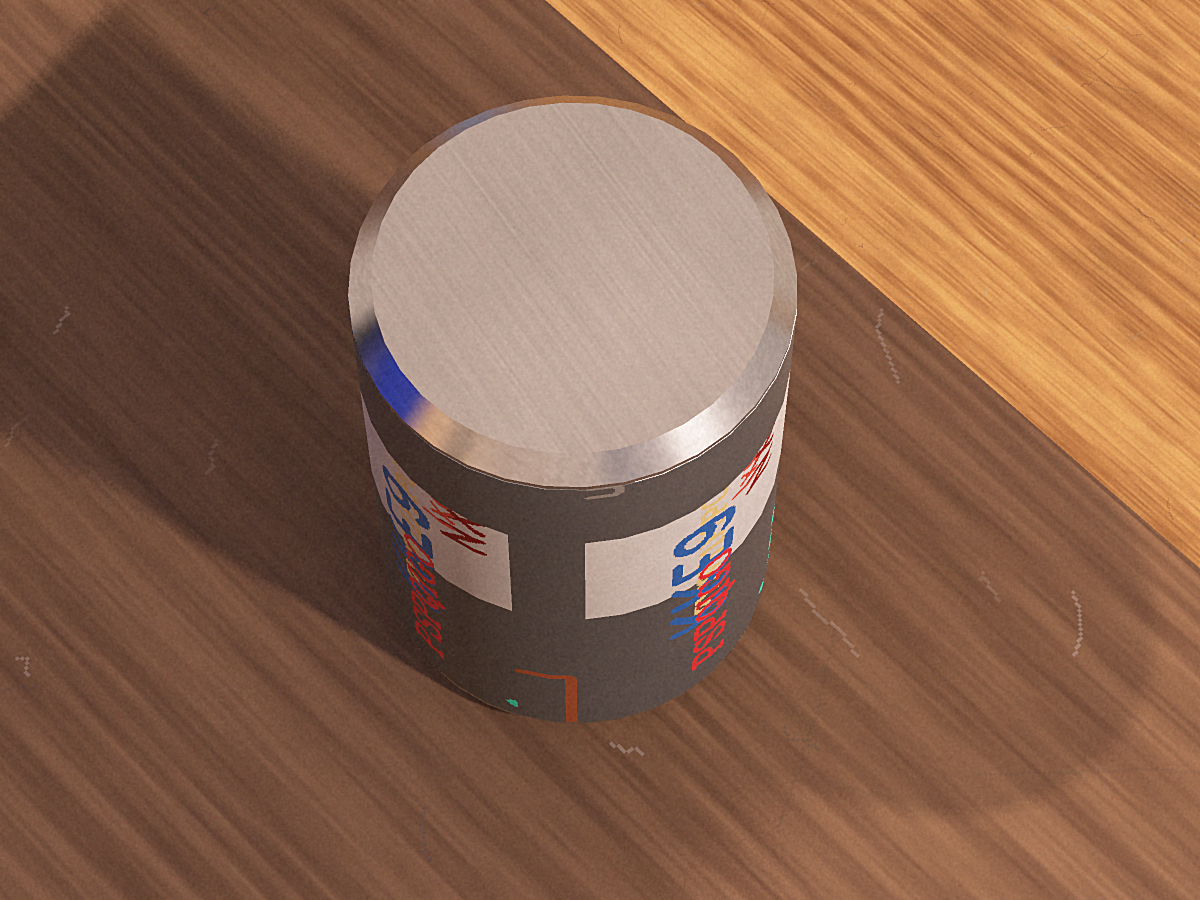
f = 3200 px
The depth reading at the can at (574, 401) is 512 millimeters.
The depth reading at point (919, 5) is 1629 millimeters.
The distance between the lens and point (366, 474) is 629 millimeters.
